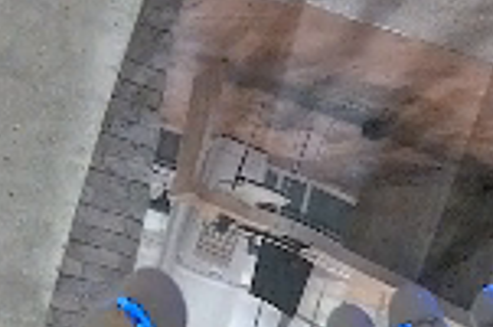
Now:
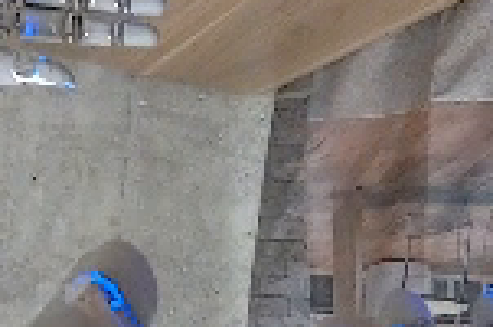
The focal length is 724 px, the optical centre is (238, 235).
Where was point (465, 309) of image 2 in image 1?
[285, 207]
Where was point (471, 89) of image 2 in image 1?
[343, 3]
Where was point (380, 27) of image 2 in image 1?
out of view
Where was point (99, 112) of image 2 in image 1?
out of view
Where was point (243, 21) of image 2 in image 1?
out of view
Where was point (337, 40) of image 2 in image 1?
out of view
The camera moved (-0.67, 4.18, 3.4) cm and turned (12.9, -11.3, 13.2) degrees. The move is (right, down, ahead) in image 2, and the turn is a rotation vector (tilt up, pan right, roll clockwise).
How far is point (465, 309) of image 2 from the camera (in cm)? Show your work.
Same point in image 1: (285, 207)
Lens distortion: small, but non-square pixels can throw off triangulation
Depth by eye ≈ 68.1 cm
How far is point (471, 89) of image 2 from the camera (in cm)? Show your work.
Same point in image 1: (343, 3)
Lens distortion: small, but non-square pixels can throw off triangulation
Depth by eye ≈ 68.8 cm
